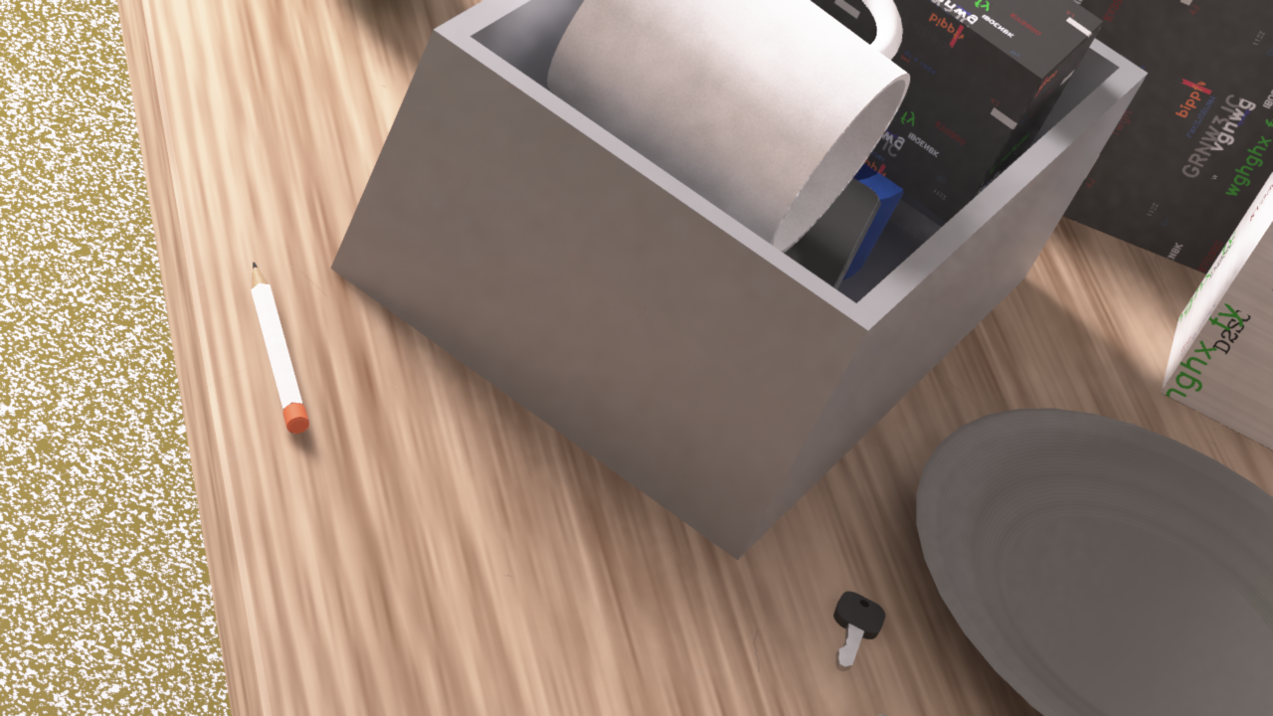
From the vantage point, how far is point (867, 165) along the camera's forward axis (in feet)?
4.624

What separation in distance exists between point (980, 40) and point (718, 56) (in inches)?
6.43

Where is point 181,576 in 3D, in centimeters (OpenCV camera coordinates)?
(-28.9, 13.9, 202.0)

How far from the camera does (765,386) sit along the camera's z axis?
46.56 inches

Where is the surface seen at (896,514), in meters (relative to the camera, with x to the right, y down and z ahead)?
(0.105, 0.063, 1.282)

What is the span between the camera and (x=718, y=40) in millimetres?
1201

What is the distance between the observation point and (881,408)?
4.296 feet

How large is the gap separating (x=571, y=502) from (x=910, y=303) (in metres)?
0.149

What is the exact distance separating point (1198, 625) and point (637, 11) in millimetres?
345

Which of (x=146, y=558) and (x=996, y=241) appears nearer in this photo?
(x=996, y=241)

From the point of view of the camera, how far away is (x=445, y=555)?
1156 mm

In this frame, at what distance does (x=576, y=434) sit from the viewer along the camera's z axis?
123.4cm

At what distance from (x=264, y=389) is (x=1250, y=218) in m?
0.486

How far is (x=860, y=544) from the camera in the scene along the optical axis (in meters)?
1.258

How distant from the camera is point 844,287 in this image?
54.65 inches

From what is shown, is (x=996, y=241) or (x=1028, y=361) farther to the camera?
(x=1028, y=361)

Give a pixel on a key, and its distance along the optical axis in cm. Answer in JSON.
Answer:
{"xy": [856, 625], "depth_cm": 121.3}

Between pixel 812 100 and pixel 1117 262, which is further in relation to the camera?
pixel 1117 262
